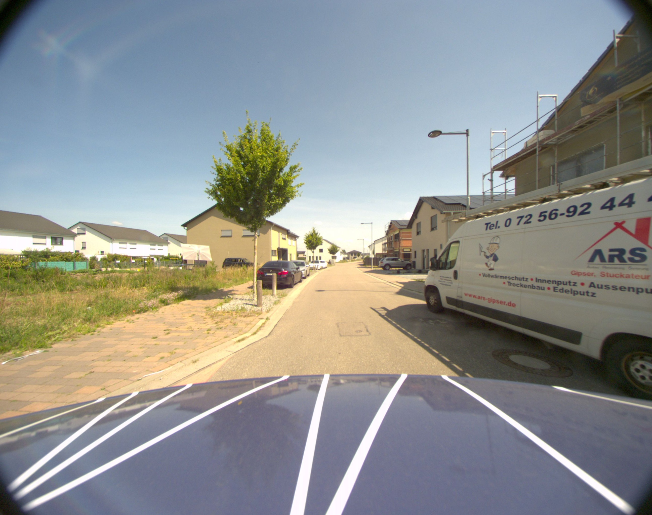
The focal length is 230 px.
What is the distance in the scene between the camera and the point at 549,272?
324 centimetres

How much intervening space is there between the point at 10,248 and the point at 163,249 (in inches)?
1017

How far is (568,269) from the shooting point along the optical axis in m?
3.02

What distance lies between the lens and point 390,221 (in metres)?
37.1

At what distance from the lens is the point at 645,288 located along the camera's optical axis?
2309 mm

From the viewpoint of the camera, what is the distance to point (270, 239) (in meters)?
29.6

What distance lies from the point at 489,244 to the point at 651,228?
2.04 meters

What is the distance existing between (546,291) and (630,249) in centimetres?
99

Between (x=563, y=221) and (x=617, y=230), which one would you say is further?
(x=563, y=221)

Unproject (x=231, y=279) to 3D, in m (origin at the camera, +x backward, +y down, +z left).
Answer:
(-14.04, 1.16, 5.89)

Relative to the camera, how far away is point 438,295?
5.98m

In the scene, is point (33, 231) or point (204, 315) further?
point (33, 231)

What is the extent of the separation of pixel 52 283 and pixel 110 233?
28.9 metres

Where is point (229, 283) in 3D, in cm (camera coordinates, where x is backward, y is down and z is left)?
(-1360, 137, 579)

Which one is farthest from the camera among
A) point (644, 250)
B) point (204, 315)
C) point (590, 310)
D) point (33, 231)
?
point (33, 231)

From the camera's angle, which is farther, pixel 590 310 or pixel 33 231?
pixel 33 231

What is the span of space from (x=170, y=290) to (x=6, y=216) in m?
48.5

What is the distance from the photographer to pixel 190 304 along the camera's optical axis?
26.8 ft

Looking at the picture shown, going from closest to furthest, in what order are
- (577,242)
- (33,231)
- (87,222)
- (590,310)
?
(590,310), (577,242), (33,231), (87,222)

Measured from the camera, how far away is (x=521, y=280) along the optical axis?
12.0ft

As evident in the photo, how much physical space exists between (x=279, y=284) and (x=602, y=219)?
33.8 ft

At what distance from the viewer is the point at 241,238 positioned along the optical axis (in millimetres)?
30073

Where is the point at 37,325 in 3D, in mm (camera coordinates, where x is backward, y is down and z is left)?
(-4748, 1343, 6020)
